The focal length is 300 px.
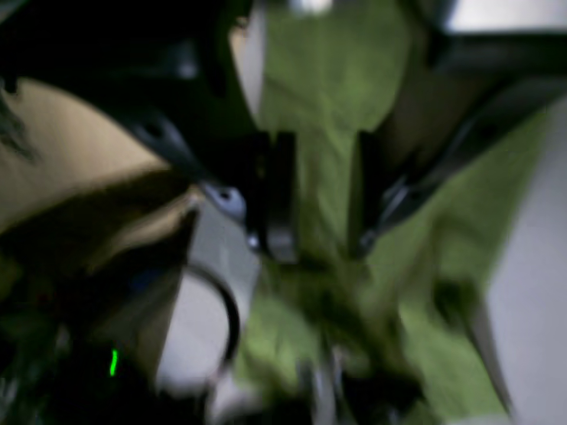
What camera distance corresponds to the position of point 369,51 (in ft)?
0.582

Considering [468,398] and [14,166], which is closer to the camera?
[468,398]

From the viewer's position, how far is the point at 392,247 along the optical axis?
226 millimetres

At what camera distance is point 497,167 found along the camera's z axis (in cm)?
17.0

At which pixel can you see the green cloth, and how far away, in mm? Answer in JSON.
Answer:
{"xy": [319, 88], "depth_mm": 203}

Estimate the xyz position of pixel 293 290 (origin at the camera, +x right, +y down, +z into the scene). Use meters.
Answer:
(0.009, 0.075, 0.284)

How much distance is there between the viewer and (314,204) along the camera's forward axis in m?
0.245

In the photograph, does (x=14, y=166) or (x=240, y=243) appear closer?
(x=240, y=243)

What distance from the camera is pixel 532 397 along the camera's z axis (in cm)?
22.6

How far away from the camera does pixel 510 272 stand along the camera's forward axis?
0.196m

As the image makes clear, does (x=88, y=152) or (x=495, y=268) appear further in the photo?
(x=88, y=152)

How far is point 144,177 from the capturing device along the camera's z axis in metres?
1.043

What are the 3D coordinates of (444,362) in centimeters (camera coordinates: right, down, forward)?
(13.1, 12.2, 24.2)

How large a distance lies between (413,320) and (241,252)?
0.578 feet

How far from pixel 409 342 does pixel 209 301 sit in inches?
9.18

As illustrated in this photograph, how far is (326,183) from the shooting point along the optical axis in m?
0.232

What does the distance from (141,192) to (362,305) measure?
2.918 ft

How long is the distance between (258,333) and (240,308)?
37mm
